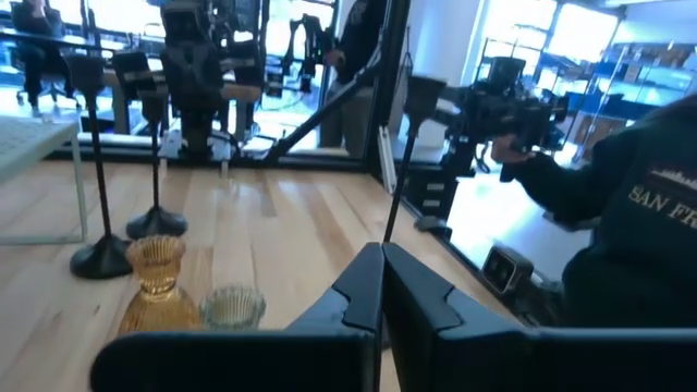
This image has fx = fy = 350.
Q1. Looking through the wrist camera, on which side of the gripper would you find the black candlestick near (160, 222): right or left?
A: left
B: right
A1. A

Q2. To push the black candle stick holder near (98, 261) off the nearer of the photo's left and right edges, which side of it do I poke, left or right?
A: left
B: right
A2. B

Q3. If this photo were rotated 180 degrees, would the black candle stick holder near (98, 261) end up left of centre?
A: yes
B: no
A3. B

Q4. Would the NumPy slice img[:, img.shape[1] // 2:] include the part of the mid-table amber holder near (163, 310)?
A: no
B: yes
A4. A

